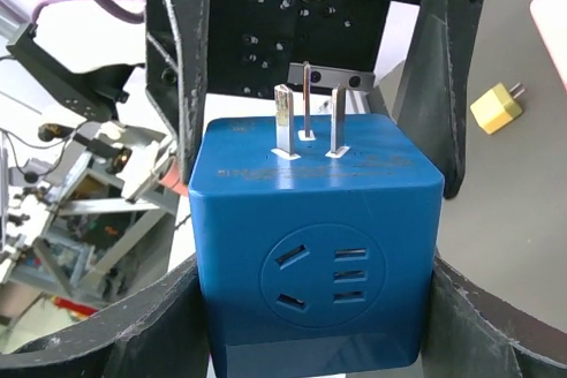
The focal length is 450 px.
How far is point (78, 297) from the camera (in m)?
3.43
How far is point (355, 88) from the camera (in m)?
0.22
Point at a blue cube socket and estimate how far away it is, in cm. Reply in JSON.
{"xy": [316, 243], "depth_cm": 10.4}
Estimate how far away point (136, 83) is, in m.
0.47
